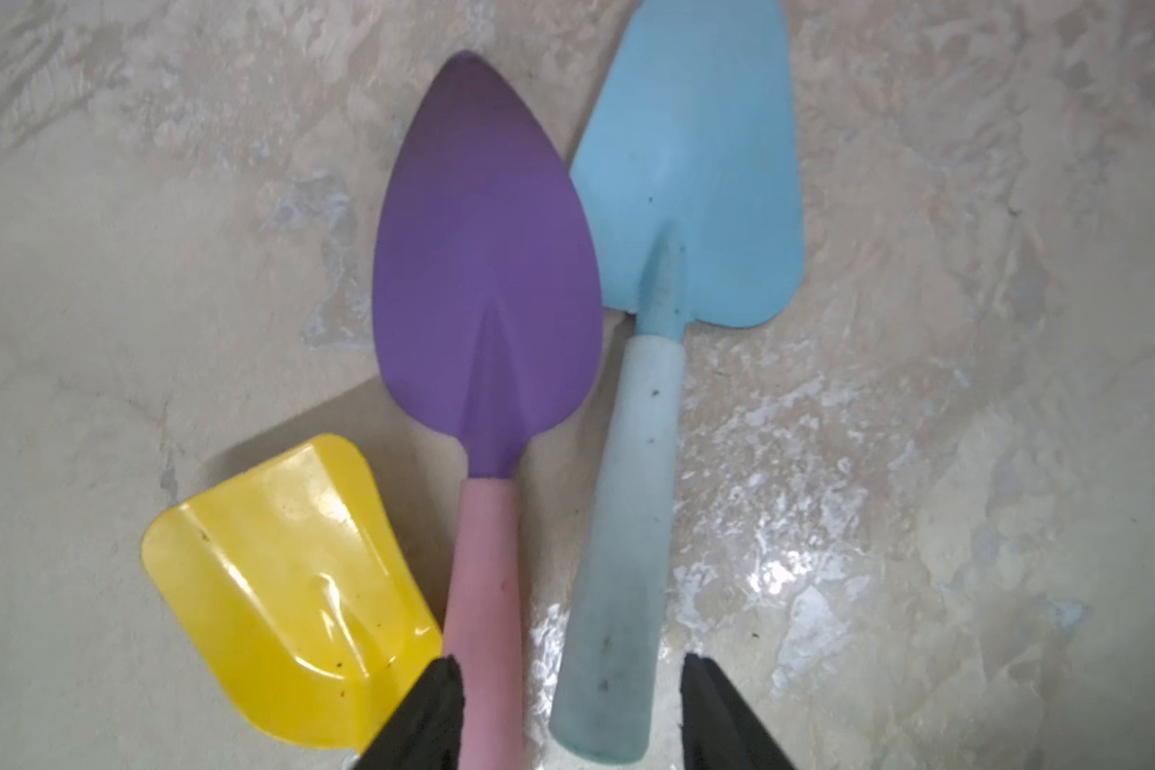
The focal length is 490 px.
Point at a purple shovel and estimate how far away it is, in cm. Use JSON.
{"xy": [488, 285], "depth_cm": 15.0}
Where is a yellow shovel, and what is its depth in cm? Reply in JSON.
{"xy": [272, 561], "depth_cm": 15.0}
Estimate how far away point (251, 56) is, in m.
0.165
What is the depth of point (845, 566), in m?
0.147
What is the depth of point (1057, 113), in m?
0.143
